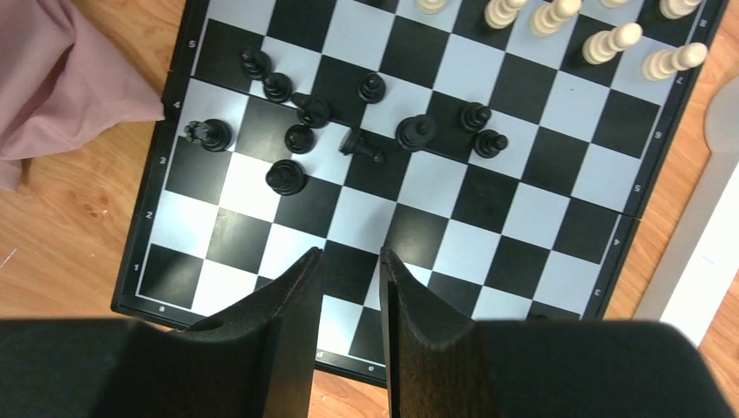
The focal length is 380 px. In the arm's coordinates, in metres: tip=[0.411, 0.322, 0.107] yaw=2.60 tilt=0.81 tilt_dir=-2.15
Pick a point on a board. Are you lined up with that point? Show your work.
Board: pixel (506, 226)
Going straight down, the gripper lands at: (351, 234)
Error right in the picture ≈ 0.089 m
Error up in the picture ≈ 0.005 m
Picture right, in the arm's axes = (cos(yaw), sin(yaw)) = (cos(2.60), sin(2.60)) = (-0.857, 0.516)
Picture up, in the arm's axes = (-sin(yaw), cos(yaw)) = (-0.516, -0.857)
Move = error right × picture right + error up × picture up = 0.089 × (-0.857, 0.516) + 0.005 × (-0.516, -0.857) = (-0.079, 0.042) m
Goal = tip + move = (0.411, 0.322) + (-0.079, 0.042) = (0.332, 0.364) m
Length of the move = √((-0.079)² + 0.042²) = 0.089 m
Lined up (within 0.02 m)? 0.089 ≥ 0.02, so no
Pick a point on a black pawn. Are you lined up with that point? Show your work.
Black pawn: pixel (286, 178)
Going straight down, the gripper lands at: (351, 234)
Error right in the picture ≈ -0.034 m
Error up in the picture ≈ 0.032 m
Picture right, in the arm's axes = (cos(yaw), sin(yaw)) = (cos(2.60), sin(2.60)) = (-0.857, 0.516)
Picture up, in the arm's axes = (-sin(yaw), cos(yaw)) = (-0.516, -0.857)
Move = error right × picture right + error up × picture up = -0.034 × (-0.857, 0.516) + 0.032 × (-0.516, -0.857) = (0.013, -0.045) m
Goal = tip + move = (0.411, 0.322) + (0.013, -0.045) = (0.424, 0.277) m
Length of the move = √(0.013² + (-0.045)²) = 0.047 m
Lined up (within 0.02 m)? 0.047 ≥ 0.02, so no
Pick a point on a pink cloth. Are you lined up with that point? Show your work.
Pink cloth: pixel (72, 89)
Going straight down, the gripper lands at: (351, 234)
Error right in the picture ≈ -0.145 m
Error up in the picture ≈ 0.078 m
Picture right, in the arm's axes = (cos(yaw), sin(yaw)) = (cos(2.60), sin(2.60)) = (-0.857, 0.516)
Picture up, in the arm's axes = (-sin(yaw), cos(yaw)) = (-0.516, -0.857)
Move = error right × picture right + error up × picture up = -0.145 × (-0.857, 0.516) + 0.078 × (-0.516, -0.857) = (0.084, -0.142) m
Goal = tip + move = (0.411, 0.322) + (0.084, -0.142) = (0.495, 0.180) m
Length of the move = √(0.084² + (-0.142)²) = 0.165 m
Lined up (within 0.02 m)? 0.165 ≥ 0.02, so no
